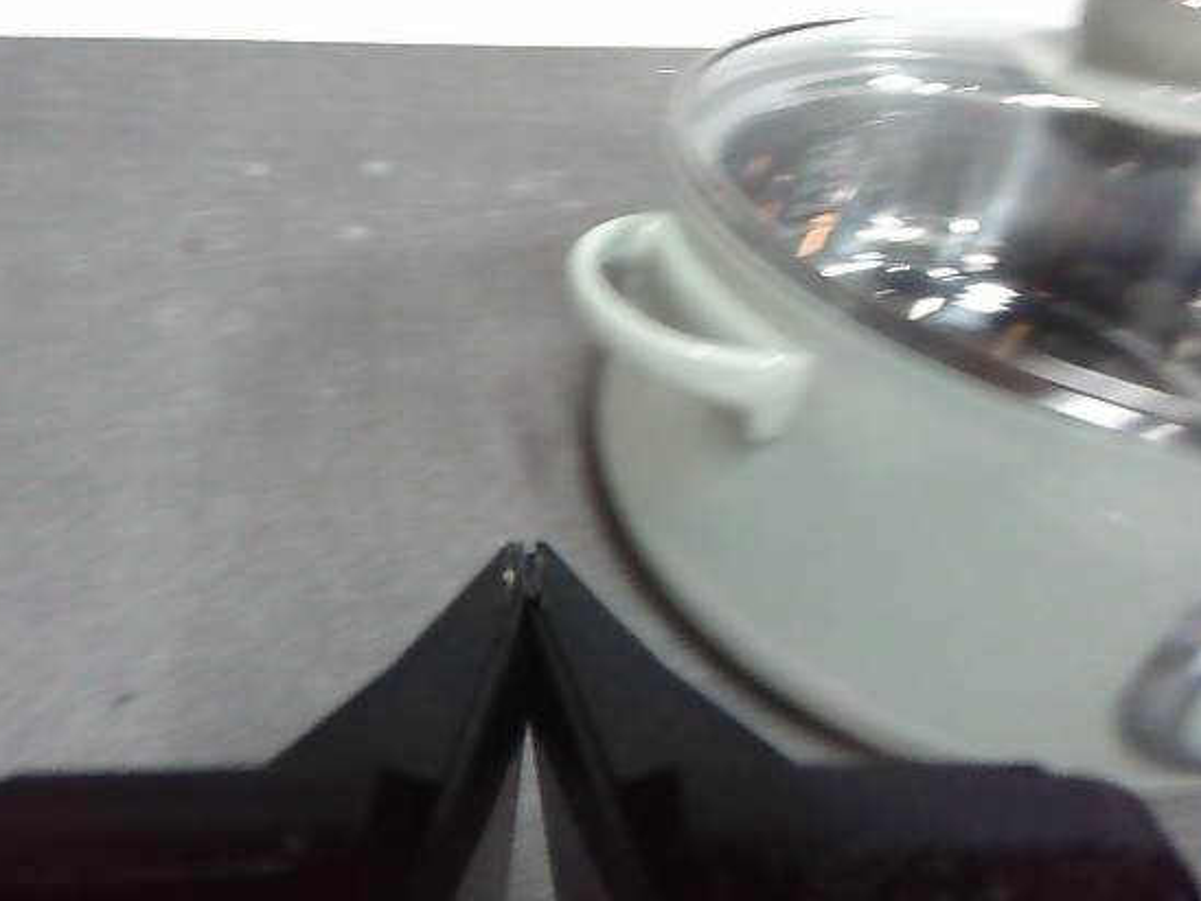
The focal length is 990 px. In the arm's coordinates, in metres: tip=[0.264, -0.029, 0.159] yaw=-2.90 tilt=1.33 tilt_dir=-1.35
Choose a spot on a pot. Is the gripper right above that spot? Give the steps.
Pot: at (904, 509)
Going straight down, the gripper lands: below the picture
Error right in the picture: about 0.089 m
Error up in the picture: about 0.074 m
Picture right, in the arm's axes = (cos(yaw), sin(yaw)) = (cos(-2.90), sin(-2.90)) = (-0.971, -0.239)
Picture up, in the arm's axes = (-sin(yaw), cos(yaw)) = (0.239, -0.971)
Move = error right * picture right + error up * picture up = 0.089 * (-0.971, -0.239) + 0.074 * (0.239, -0.971) = (-0.069, -0.093) m
Goal = tip + move = (0.264, -0.029) + (-0.069, -0.093) = (0.195, -0.122) m
Length of the move = sqrt((-0.069)^2 + (-0.093)^2) = 0.116 m
Lined up (within 0.02 m)? 0.116 >= 0.02, so no
